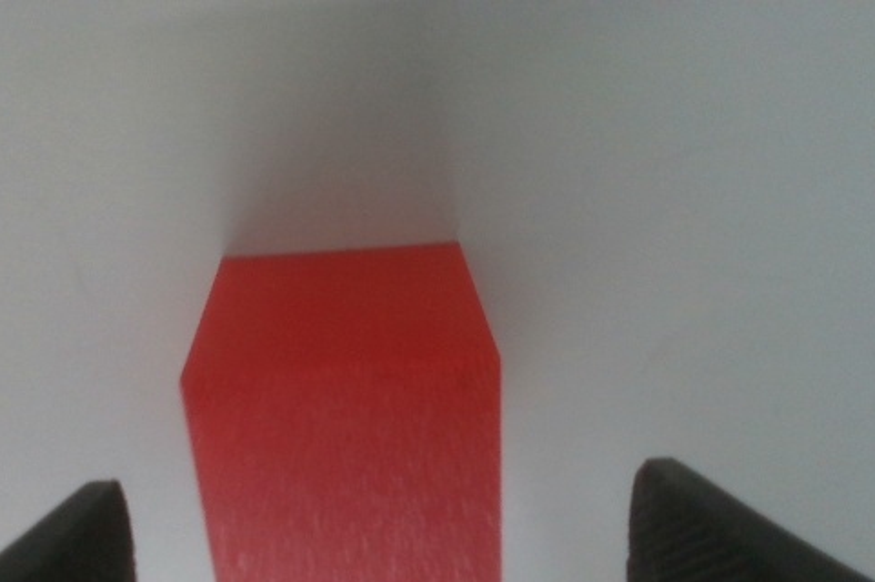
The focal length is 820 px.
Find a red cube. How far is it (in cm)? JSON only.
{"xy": [346, 433], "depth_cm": 12.3}
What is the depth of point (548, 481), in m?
0.19
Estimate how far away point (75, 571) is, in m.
0.10
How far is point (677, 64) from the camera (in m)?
0.15
